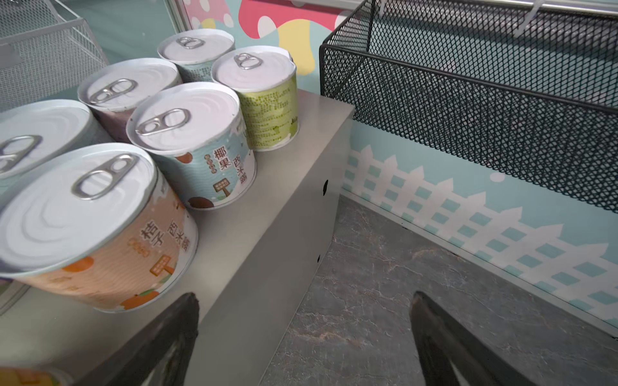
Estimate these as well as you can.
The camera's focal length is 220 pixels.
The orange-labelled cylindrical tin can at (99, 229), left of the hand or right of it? left
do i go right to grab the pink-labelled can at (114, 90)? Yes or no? no
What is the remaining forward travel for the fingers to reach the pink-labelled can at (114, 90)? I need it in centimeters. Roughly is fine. 13
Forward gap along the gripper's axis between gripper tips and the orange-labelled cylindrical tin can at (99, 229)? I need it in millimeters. 18
